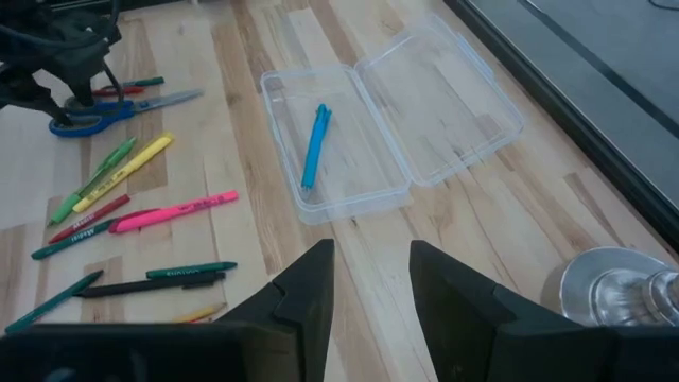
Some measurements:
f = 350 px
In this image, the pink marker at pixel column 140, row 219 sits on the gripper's left.
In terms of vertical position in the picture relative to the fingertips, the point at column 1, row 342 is further down.
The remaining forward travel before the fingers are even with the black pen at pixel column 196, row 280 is 18.9 cm.
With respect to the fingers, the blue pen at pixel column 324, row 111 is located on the left.
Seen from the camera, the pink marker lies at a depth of 37.0 cm.
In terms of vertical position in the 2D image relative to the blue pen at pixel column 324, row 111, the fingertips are further down.
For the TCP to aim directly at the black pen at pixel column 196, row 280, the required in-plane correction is 15.2 cm to the left and 14.1 cm down.
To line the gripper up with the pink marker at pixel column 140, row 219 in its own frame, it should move 22.7 cm to the left and 9.9 cm down.
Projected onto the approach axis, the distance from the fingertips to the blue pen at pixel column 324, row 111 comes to 35.9 cm.
